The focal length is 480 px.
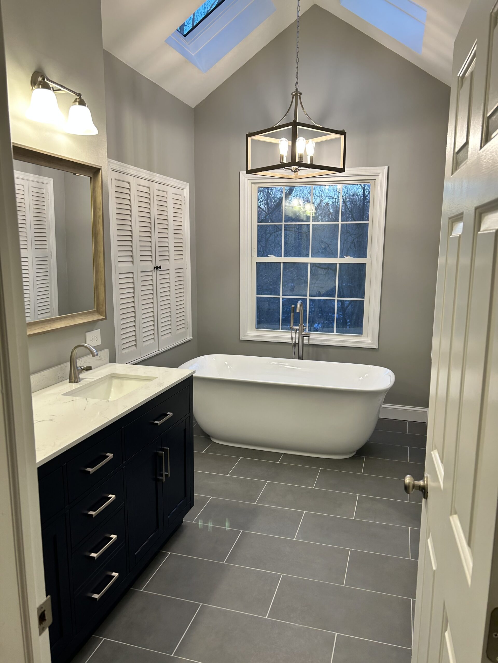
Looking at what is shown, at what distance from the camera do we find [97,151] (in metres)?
2.84

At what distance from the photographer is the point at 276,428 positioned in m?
3.77

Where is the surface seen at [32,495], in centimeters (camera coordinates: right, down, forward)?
(-37, 28, 82)

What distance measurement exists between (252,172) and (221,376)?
1.76 metres

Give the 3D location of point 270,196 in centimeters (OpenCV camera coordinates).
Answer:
(21, -133, 473)

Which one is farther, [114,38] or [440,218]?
[440,218]

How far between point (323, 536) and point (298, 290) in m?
2.61

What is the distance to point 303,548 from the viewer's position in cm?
261

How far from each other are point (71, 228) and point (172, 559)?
189cm

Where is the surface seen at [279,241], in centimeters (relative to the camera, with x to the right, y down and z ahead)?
(31, -89, 477)

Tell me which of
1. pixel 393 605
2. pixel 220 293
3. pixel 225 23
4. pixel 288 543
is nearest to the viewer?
pixel 393 605

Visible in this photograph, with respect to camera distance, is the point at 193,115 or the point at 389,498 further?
the point at 193,115

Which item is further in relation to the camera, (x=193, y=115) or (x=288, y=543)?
(x=193, y=115)

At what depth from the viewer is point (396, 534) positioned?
2.75 m

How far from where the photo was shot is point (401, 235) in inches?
171

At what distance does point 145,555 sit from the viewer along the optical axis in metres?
2.36

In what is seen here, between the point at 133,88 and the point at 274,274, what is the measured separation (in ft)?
6.80

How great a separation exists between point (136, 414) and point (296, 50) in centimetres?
372

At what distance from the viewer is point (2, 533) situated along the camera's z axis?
0.76m

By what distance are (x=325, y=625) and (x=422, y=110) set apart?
3944mm

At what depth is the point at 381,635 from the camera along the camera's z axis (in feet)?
6.65

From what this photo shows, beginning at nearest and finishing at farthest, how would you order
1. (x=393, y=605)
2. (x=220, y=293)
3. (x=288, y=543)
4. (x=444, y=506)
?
(x=444, y=506) < (x=393, y=605) < (x=288, y=543) < (x=220, y=293)

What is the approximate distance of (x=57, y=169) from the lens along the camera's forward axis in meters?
2.58
